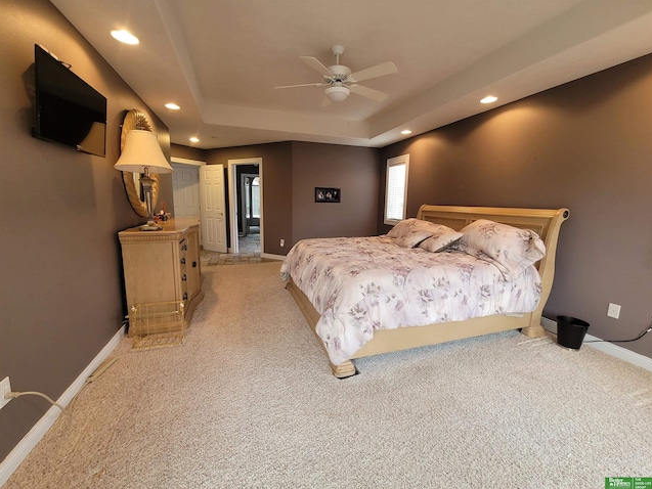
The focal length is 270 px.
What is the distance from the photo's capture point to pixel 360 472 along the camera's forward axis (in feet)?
4.24

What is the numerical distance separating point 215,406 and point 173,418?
224mm

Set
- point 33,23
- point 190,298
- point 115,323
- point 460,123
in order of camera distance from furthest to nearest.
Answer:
point 460,123 → point 190,298 → point 115,323 → point 33,23

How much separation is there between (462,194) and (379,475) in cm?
348

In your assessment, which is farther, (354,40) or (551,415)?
(354,40)

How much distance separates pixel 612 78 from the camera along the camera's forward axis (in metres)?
2.28

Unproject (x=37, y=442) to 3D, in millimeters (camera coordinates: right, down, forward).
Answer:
(-1466, 1005, 1392)

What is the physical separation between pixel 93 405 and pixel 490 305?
2932mm

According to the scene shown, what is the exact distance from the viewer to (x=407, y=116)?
388 cm

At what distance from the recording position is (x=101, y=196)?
2210 millimetres

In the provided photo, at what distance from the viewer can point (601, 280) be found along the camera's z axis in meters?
2.40

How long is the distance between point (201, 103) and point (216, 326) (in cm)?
292

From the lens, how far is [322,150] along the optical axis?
5370 millimetres

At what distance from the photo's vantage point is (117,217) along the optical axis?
8.10 ft

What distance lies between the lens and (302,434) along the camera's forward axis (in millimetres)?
1497

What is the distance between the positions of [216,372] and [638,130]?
12.3 feet

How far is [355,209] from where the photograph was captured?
5760 mm

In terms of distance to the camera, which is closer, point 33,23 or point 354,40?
point 33,23

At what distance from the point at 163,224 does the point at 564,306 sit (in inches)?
166

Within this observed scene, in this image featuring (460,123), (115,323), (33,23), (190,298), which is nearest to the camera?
(33,23)

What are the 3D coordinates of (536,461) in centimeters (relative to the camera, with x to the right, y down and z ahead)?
(104, 108, 135)

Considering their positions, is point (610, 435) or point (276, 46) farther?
point (276, 46)

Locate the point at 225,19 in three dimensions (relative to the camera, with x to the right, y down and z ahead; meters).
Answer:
(-0.80, -1.80, 2.19)
